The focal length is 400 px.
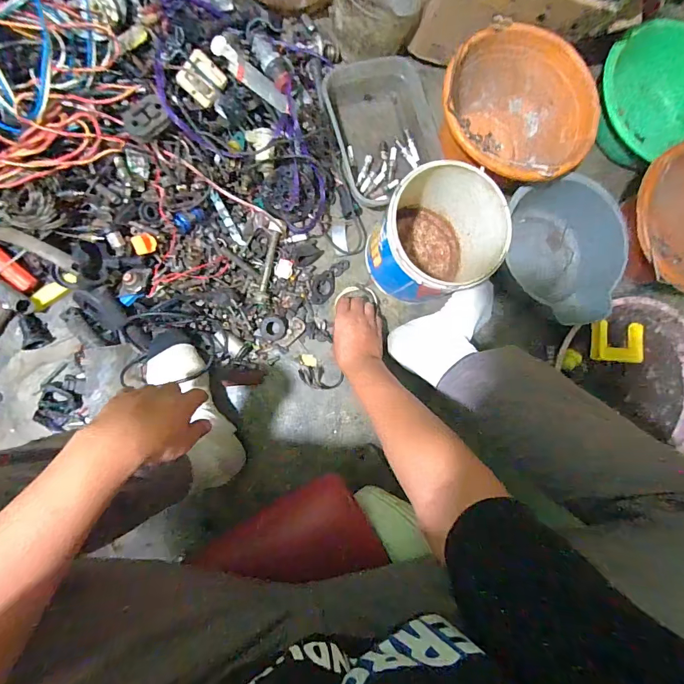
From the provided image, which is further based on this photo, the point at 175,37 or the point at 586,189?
the point at 586,189

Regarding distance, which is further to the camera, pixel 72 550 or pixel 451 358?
pixel 451 358

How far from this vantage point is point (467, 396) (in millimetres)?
591

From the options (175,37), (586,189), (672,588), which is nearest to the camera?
(672,588)

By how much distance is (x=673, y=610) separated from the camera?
374 mm

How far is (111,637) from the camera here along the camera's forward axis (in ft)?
1.098

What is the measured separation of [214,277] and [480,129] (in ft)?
1.891

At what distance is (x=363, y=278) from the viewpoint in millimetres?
729

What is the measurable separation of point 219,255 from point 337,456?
40.4 centimetres

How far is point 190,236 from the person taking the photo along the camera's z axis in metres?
0.648

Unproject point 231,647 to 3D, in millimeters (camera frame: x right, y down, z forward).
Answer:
(-104, 287, 372)

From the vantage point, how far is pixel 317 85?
2.212ft

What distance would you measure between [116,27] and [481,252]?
2.152 ft

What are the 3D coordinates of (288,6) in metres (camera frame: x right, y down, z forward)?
(-0.095, -0.598, 0.707)

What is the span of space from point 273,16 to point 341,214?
37.3 cm

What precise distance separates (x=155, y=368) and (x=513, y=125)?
773 millimetres

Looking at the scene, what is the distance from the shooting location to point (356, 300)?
2.226 ft

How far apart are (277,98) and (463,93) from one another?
0.345m

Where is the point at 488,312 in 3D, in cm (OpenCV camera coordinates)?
(26.6, -5.4, 72.0)

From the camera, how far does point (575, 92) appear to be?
0.637 m

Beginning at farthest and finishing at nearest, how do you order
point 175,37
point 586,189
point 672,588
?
point 586,189 → point 175,37 → point 672,588

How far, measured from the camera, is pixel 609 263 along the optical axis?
0.693 meters
